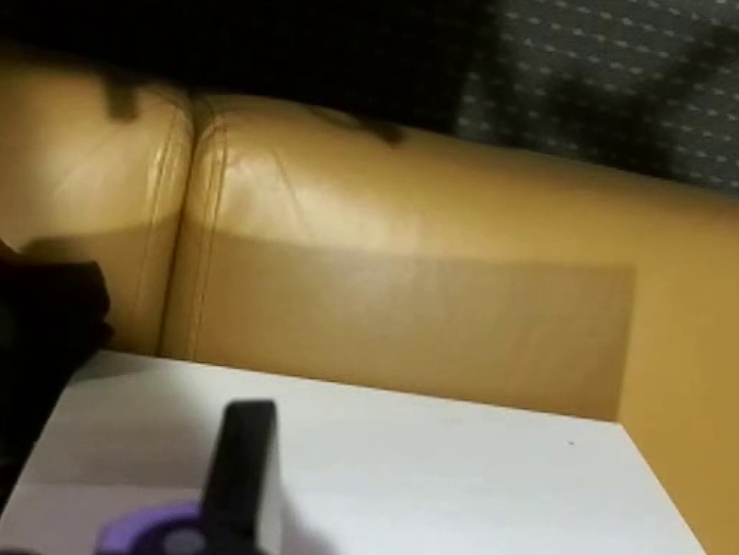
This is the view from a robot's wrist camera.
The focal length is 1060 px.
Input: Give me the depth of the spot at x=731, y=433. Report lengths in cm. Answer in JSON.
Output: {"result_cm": 90.3}
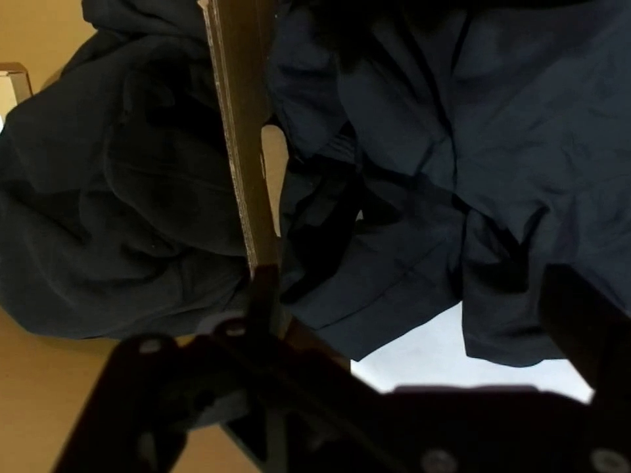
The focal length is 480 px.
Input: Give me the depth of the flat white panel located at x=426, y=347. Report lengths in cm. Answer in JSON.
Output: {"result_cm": 38.8}
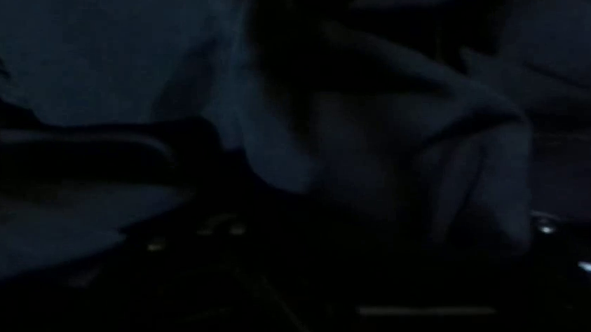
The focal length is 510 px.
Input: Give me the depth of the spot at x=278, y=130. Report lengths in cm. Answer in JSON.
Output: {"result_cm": 12.5}
